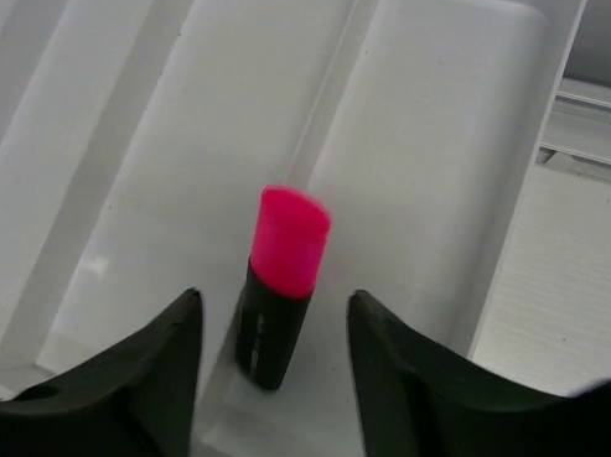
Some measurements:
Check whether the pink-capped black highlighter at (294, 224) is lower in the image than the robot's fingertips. No
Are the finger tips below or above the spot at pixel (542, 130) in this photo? Below
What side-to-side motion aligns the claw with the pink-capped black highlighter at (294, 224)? Right by 6mm
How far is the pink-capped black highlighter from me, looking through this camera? 172mm
